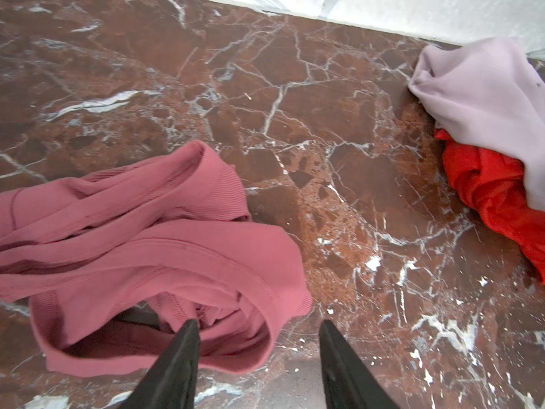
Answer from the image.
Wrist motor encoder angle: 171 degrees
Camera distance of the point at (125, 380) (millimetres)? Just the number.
198
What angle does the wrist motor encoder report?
The wrist motor encoder reports 171 degrees.
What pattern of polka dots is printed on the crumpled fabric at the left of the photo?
The crumpled fabric at the left has no polka dots; it is a plain dusty pink.
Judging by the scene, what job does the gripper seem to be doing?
It seems to be handling or sorting pieces of fabric lying on a marbled surface.
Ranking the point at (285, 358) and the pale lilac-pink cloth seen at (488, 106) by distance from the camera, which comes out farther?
pale lilac-pink cloth seen at (488, 106)
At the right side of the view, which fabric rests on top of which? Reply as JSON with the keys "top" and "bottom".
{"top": "pale lilac fabric", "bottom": "bright red fabric"}
